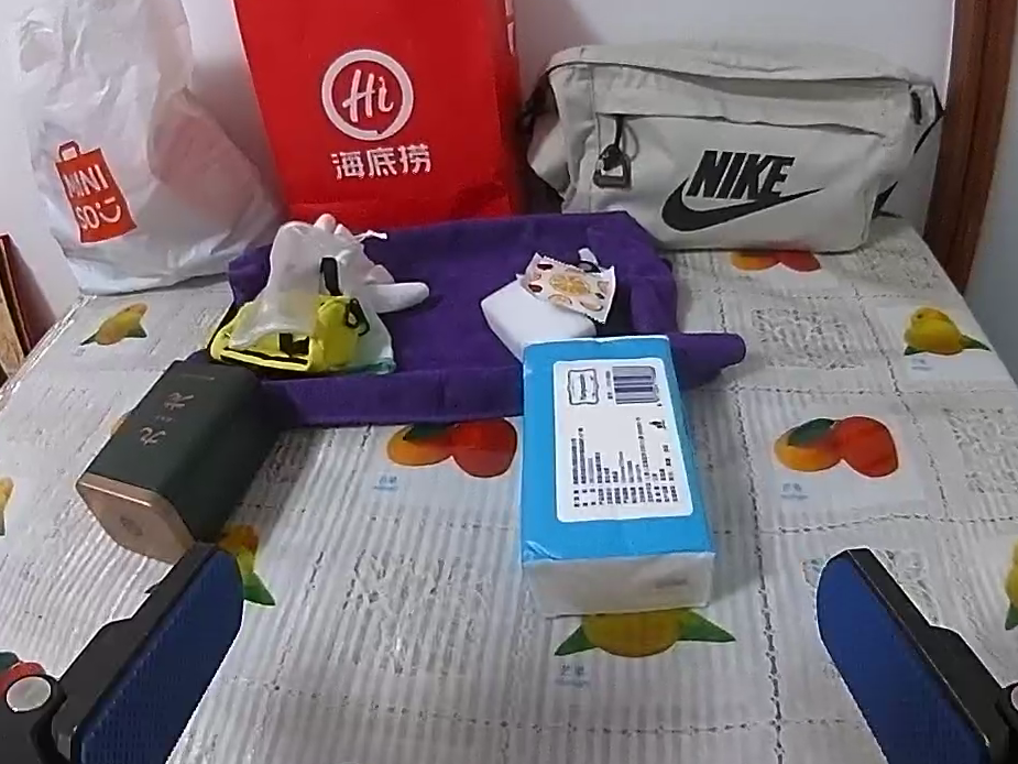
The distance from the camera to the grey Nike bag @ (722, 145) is 53.8 cm.
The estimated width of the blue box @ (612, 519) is 8.6 cm.
